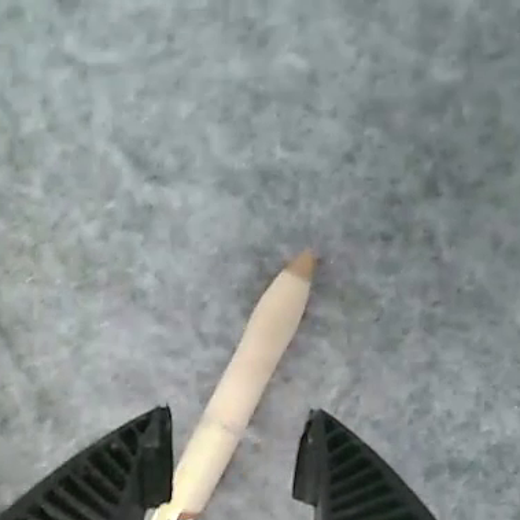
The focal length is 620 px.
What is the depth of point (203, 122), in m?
0.151
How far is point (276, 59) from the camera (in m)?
0.147
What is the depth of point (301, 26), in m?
0.146
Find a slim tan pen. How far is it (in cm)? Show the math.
Position in the image: (275, 318)
Edges: (188, 442), (228, 462)
Size in pixels = √((228 − 188)² + (462 − 442)²) = 45 px
Physical size ≈ 1.1 cm
Depth = focal length × physical size / size in pixels = 620 × 1.1 / 45 = 15.2 cm
